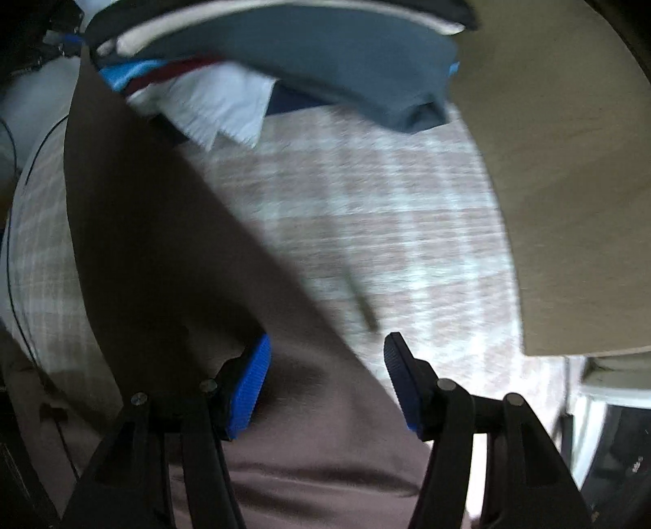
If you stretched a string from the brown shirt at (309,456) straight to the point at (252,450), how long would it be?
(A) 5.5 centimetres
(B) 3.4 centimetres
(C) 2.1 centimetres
(B) 3.4 centimetres
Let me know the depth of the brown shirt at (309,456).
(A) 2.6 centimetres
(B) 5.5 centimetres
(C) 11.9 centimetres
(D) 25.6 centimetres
(C) 11.9 centimetres
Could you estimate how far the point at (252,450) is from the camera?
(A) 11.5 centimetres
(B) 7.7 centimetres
(A) 11.5 centimetres
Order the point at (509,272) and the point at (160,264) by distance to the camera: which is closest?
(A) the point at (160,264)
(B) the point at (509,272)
(A) the point at (160,264)
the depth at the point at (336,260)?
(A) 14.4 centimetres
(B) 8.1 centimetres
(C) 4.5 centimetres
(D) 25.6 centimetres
(A) 14.4 centimetres
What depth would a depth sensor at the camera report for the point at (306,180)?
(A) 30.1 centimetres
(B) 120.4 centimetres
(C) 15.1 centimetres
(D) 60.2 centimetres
(C) 15.1 centimetres
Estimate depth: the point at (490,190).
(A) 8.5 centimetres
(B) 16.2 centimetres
(B) 16.2 centimetres
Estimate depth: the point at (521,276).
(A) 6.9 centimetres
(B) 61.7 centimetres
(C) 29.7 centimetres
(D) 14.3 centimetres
(D) 14.3 centimetres
